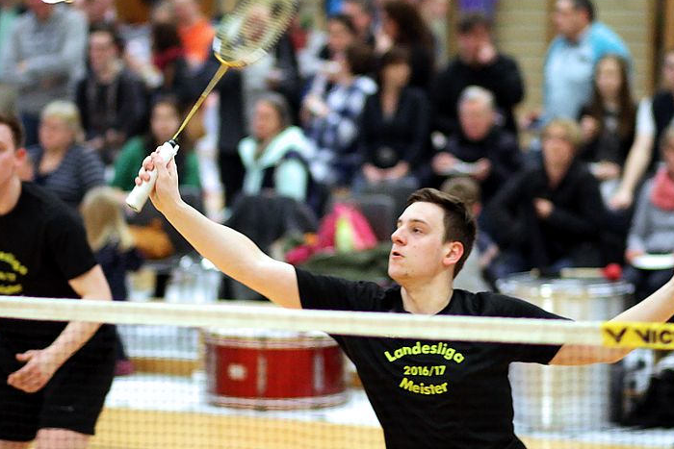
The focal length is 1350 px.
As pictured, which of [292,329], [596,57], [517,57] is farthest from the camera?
[517,57]

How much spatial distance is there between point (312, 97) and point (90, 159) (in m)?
2.48

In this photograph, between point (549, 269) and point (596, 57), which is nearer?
point (549, 269)

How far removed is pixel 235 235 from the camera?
509 cm

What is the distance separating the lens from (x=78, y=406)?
6.01 metres

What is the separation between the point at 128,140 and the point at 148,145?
84 cm

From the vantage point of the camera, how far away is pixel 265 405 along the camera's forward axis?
1006cm

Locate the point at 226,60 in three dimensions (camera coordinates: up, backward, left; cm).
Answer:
(72, -591, 48)

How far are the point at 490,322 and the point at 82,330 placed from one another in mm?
2079

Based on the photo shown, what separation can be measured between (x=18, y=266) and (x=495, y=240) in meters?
5.50

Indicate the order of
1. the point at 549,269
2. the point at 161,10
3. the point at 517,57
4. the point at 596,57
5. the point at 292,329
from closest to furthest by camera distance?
the point at 292,329
the point at 549,269
the point at 596,57
the point at 161,10
the point at 517,57

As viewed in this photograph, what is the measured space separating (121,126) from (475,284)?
16.3ft

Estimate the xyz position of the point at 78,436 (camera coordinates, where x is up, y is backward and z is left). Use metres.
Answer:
(-0.94, -5.99, 1.14)

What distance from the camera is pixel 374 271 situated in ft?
34.1

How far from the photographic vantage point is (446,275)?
5.13m

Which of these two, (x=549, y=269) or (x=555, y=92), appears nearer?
(x=549, y=269)

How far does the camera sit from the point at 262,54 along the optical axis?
5951 mm

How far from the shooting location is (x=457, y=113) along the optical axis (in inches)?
481

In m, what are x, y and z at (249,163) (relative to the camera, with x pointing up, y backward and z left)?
(0.55, -12.21, 0.79)

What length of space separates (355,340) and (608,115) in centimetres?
694

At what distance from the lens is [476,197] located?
10321 millimetres

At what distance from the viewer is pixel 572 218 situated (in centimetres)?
1046
